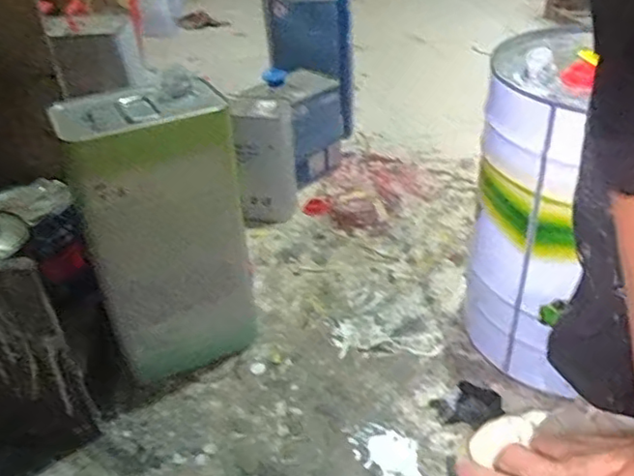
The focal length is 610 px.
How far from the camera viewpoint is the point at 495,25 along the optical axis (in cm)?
182.7

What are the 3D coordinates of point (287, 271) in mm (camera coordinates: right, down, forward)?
(-43, 49, 894)

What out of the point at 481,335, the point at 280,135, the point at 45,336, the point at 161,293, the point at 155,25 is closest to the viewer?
the point at 45,336

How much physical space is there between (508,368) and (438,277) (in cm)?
19.4

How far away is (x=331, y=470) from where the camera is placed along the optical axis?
0.628 meters

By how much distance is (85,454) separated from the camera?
648 millimetres

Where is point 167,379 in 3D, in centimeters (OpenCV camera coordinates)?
(-17.6, 16.7, 72.3)

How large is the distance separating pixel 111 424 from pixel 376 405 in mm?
293

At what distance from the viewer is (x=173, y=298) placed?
0.671m

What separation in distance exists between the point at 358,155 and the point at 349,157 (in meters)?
0.019

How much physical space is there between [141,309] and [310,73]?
0.592 meters

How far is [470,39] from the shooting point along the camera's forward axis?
180.5 cm

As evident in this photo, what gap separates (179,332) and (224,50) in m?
1.275

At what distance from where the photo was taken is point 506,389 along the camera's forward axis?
0.702 metres

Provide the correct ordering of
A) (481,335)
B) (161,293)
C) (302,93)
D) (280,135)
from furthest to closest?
(302,93) → (280,135) → (481,335) → (161,293)

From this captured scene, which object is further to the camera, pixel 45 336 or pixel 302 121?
pixel 302 121

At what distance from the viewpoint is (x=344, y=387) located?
2.351 feet

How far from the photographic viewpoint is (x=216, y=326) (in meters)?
0.719

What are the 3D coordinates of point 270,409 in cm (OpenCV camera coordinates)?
(-5.3, 19.4, 69.3)

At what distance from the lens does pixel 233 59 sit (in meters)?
1.799

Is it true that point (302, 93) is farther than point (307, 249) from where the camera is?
Yes

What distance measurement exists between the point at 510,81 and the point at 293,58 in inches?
21.68

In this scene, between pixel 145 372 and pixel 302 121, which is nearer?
pixel 145 372
